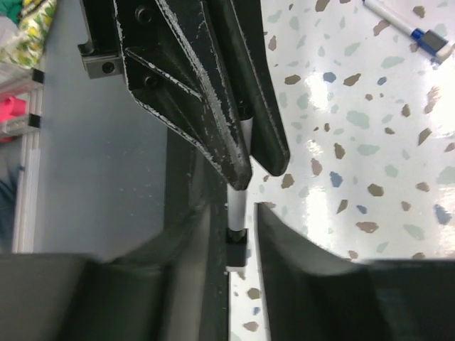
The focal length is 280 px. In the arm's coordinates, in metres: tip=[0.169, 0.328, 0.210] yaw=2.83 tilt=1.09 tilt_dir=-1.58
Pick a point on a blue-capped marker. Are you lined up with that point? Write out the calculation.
Blue-capped marker: at (431, 42)
Spot straight below the gripper: (318, 210)
Gap right in the image: about 0.120 m
Gap up in the image: about 0.162 m
Image right, in the arm's axes = (cos(yaw), sin(yaw)) = (cos(2.83), sin(2.83)) = (-0.952, 0.307)
Image up, in the arm's axes = (-sin(yaw), cos(yaw)) = (-0.307, -0.952)
Move = gap right * image right + gap up * image up = 0.120 * (-0.952, 0.307) + 0.162 * (-0.307, -0.952) = (-0.164, -0.117) m
Target = tip + move = (0.169, 0.328) + (-0.164, -0.117) = (0.005, 0.211) m
Distance to move = sqrt((-0.164)^2 + (-0.117)^2) = 0.201 m
Lined up (within 0.02 m)? 0.201 >= 0.02, so no
